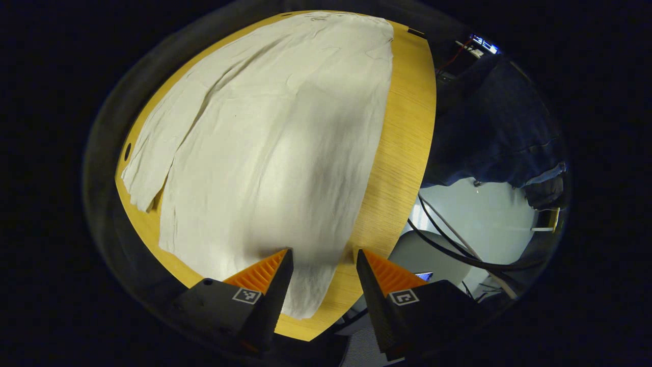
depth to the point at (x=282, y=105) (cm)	15.8
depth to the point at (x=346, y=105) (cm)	15.6
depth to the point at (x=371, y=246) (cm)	15.2
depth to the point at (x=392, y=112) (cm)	15.4
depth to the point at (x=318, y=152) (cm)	15.4
